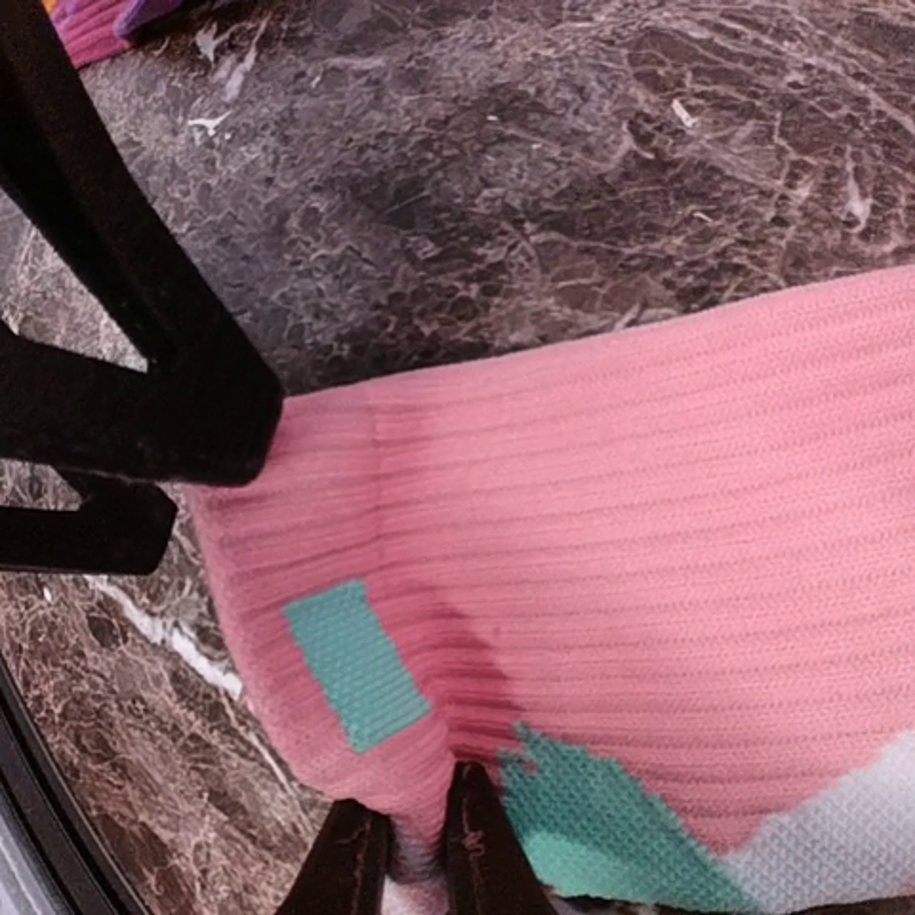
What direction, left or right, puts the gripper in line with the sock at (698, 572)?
right
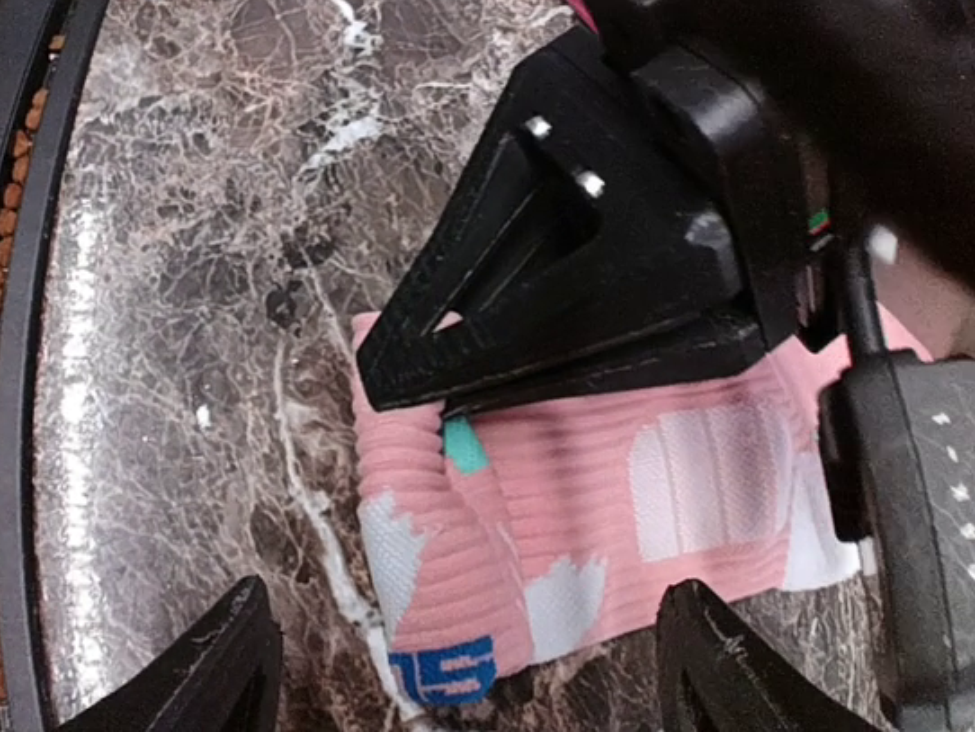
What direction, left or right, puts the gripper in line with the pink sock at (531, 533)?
right
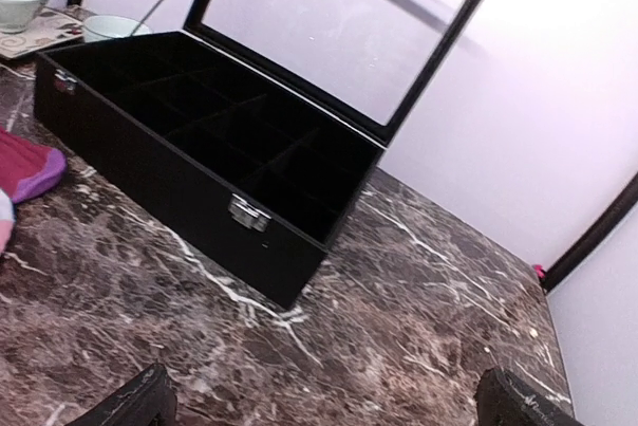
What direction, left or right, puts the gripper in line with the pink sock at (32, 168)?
left
